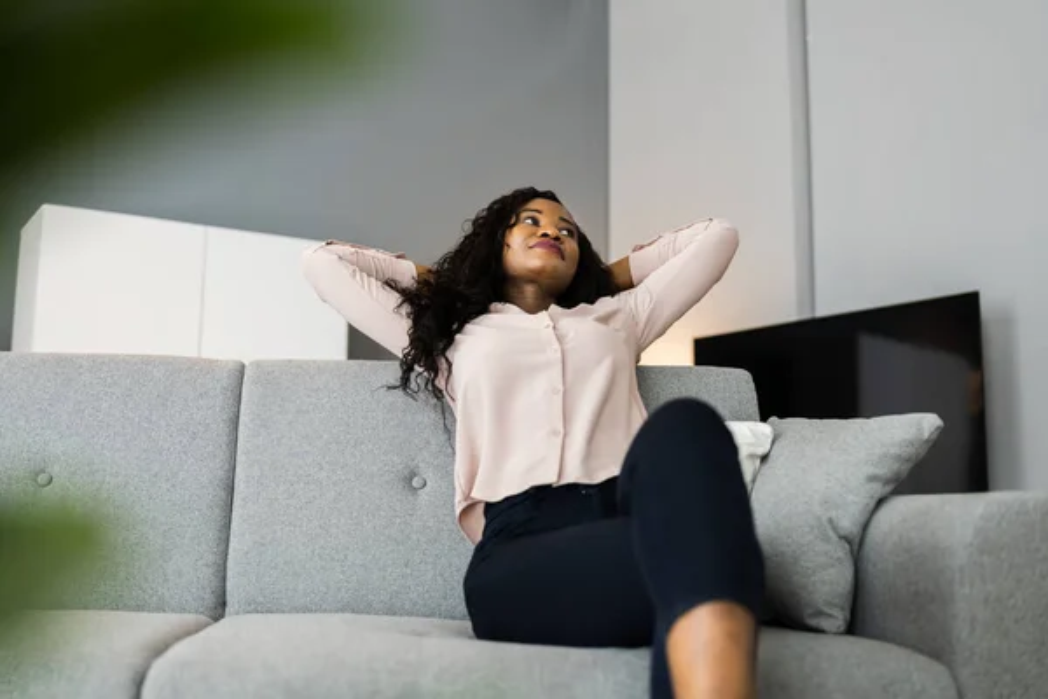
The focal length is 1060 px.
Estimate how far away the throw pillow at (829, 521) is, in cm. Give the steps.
Edges: (905, 413), (804, 629)
True size ≈ 34.2 cm
Size in the image = √((905 − 804)² + (629 − 413)²) = 238 px
Depth = focal length × true size / size in the image = 1060 × 34.2 / 238 = 152.3 cm
